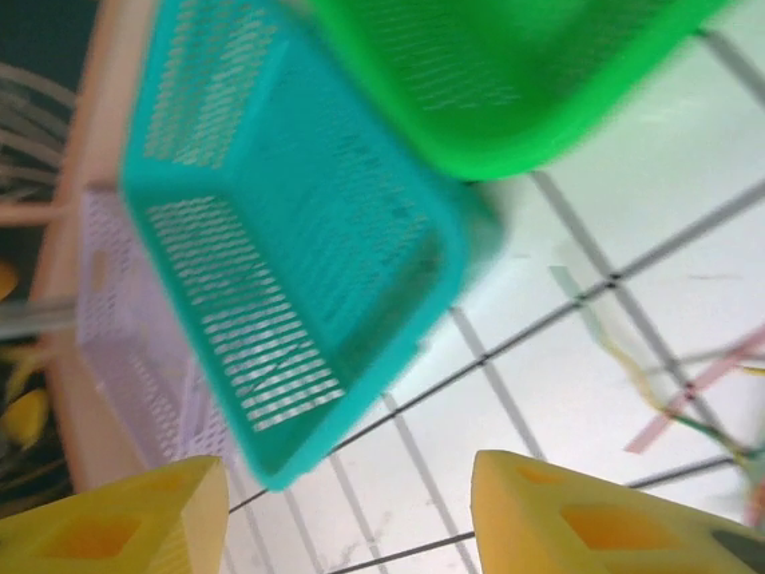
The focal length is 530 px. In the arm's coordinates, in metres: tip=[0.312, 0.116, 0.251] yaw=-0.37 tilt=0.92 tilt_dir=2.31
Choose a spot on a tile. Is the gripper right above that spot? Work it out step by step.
Tile: pixel (680, 149)
Spot straight below the gripper: (734, 319)
Gap right in the picture ~ -0.025 m
Gap up in the picture ~ 0.080 m
Picture right, in the arm's axes = (cos(yaw), sin(yaw)) = (cos(-0.37), sin(-0.37)) = (0.932, -0.362)
Picture up, in the arm's axes = (-sin(yaw), cos(yaw)) = (0.362, 0.932)
Move = gap right * picture right + gap up * picture up = -0.025 * (0.932, -0.362) + 0.080 * (0.362, 0.932) = (0.006, 0.084) m
New position = tip + move = (0.312, 0.116) + (0.006, 0.084) = (0.318, 0.200) m
Length of the move = sqrt(0.006**2 + 0.084**2) = 0.084 m
Lined up (within 0.02 m)? 0.084 >= 0.02, so no
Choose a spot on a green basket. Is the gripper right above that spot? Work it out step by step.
Green basket: pixel (492, 59)
Spot straight below the gripper: (734, 319)
Gap right in the picture ~ -0.116 m
Gap up in the picture ~ 0.142 m
Picture right, in the arm's axes = (cos(yaw), sin(yaw)) = (cos(-0.37), sin(-0.37)) = (0.932, -0.362)
Picture up, in the arm's axes = (-sin(yaw), cos(yaw)) = (0.362, 0.932)
Move = gap right * picture right + gap up * picture up = -0.116 * (0.932, -0.362) + 0.142 * (0.362, 0.932) = (-0.057, 0.174) m
New position = tip + move = (0.312, 0.116) + (-0.057, 0.174) = (0.255, 0.290) m
Length of the move = sqrt((-0.057)**2 + 0.174**2) = 0.183 m
Lined up (within 0.02 m)? 0.183 >= 0.02, so no
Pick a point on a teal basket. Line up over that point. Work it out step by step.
Teal basket: pixel (312, 252)
Spot straight below the gripper: (734, 319)
Gap right in the picture ~ -0.307 m
Gap up in the picture ~ 0.027 m
Picture right, in the arm's axes = (cos(yaw), sin(yaw)) = (cos(-0.37), sin(-0.37)) = (0.932, -0.362)
Picture up, in the arm's axes = (-sin(yaw), cos(yaw)) = (0.362, 0.932)
Move = gap right * picture right + gap up * picture up = -0.307 * (0.932, -0.362) + 0.027 * (0.362, 0.932) = (-0.276, 0.136) m
New position = tip + move = (0.312, 0.116) + (-0.276, 0.136) = (0.036, 0.252) m
Length of the move = sqrt((-0.276)**2 + 0.136**2) = 0.308 m
Already lined up (within 0.02 m)? 0.308 >= 0.02, so no
